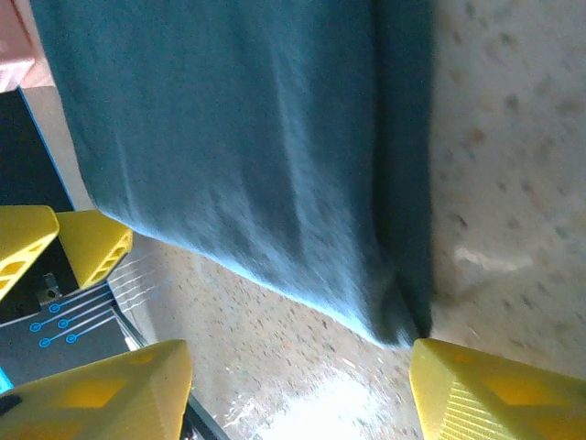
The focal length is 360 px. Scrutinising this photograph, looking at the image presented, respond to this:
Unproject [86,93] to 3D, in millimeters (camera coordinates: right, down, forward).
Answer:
(-104, -66, 178)

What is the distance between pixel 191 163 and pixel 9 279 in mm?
120

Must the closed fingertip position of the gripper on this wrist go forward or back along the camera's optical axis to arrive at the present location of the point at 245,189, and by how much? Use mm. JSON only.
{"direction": "forward", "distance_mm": 26}

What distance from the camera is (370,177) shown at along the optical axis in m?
0.086

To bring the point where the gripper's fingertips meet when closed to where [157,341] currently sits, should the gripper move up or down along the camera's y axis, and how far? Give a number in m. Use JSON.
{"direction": "down", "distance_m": 0.122}

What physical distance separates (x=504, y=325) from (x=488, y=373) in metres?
0.017

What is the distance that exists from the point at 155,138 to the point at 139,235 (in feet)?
0.607

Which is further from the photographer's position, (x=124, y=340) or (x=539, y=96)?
(x=124, y=340)

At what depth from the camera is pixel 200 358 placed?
1.059ft

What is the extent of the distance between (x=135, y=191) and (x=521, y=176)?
6.16 inches

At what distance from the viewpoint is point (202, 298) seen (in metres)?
0.247

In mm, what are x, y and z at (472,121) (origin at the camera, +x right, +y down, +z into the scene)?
(35, -20, 71)

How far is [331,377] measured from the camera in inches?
6.07

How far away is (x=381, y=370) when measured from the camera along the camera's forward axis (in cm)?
12.6

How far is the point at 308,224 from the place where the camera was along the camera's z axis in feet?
0.337

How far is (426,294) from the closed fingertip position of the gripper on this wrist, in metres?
0.038

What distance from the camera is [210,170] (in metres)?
0.130

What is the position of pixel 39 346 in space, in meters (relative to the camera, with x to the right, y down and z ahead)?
(-0.474, 0.227, 0.660)

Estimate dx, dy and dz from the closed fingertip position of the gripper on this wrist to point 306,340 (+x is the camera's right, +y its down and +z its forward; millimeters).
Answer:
(4, 17, 66)

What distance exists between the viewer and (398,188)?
8.9 cm

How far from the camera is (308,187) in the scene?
3.79 inches

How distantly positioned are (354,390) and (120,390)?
103 millimetres

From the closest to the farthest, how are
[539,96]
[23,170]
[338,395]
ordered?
[539,96] < [338,395] < [23,170]

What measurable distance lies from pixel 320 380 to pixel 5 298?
19.6 centimetres

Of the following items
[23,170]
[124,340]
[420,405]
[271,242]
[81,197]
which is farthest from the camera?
[124,340]

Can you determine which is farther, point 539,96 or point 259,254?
point 259,254

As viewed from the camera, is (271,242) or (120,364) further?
(271,242)
